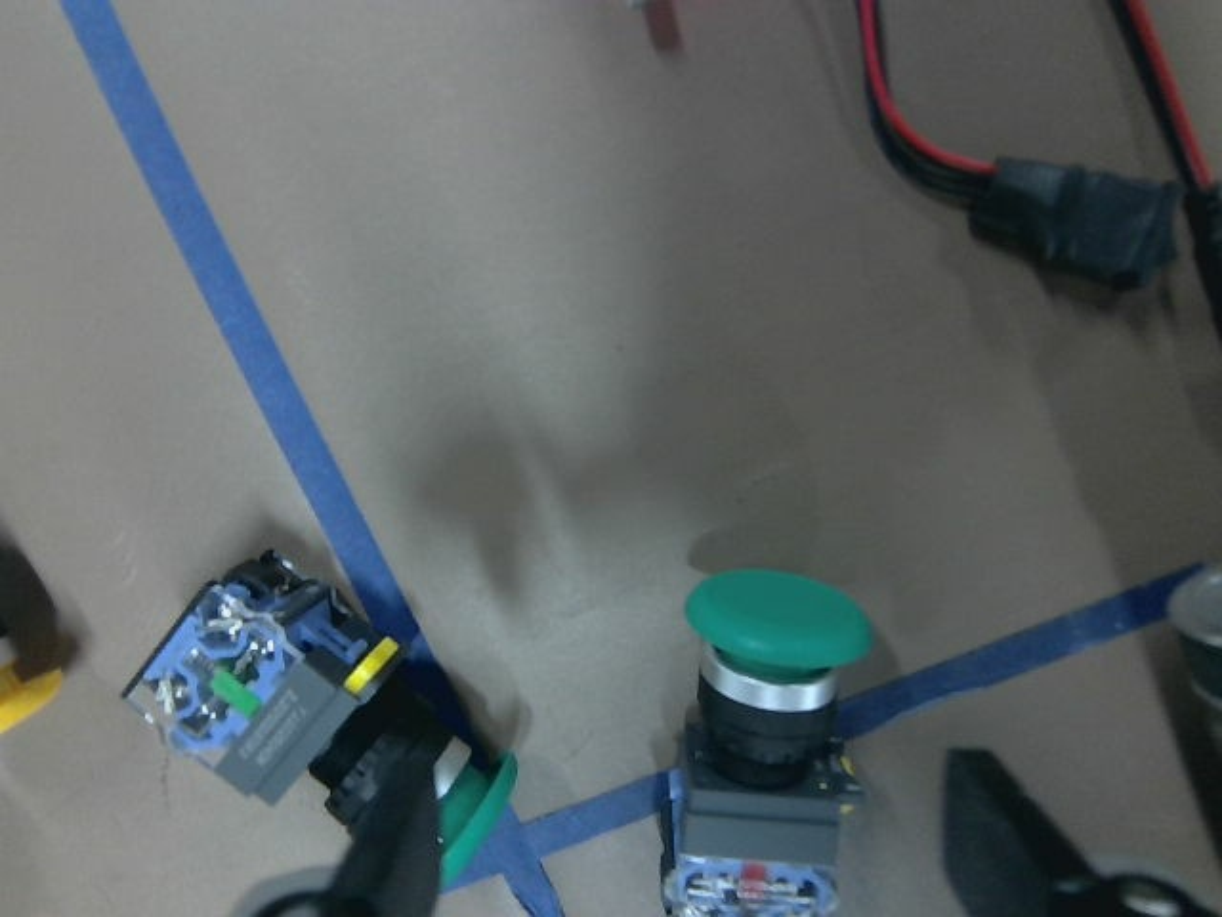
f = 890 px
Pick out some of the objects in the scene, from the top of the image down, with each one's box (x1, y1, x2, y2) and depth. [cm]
1. black cable connector: [970, 159, 1182, 288], 17.6 cm
2. green push button switch: [685, 569, 873, 680], 17.6 cm

